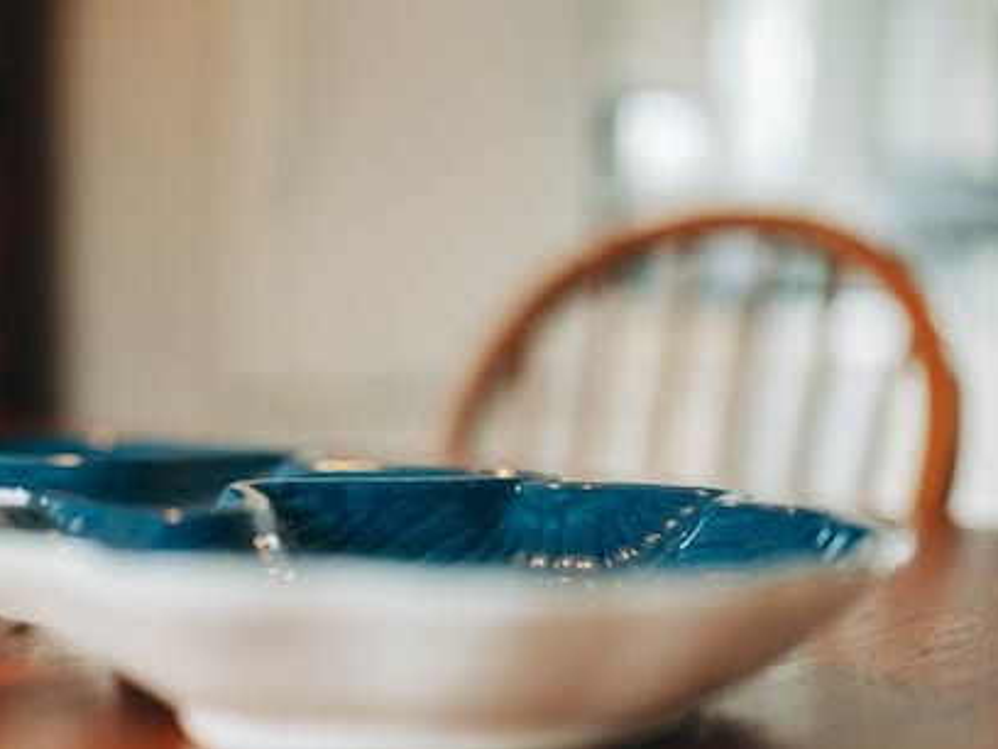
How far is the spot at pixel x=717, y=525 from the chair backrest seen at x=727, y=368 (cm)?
79.4cm.

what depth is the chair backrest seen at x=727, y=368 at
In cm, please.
155.3cm.

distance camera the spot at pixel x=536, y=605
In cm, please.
65.1cm.

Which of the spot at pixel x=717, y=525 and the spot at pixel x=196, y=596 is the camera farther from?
The spot at pixel x=717, y=525.

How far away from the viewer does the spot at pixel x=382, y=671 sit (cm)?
66.7cm.

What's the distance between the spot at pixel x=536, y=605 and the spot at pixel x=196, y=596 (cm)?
10.4cm.

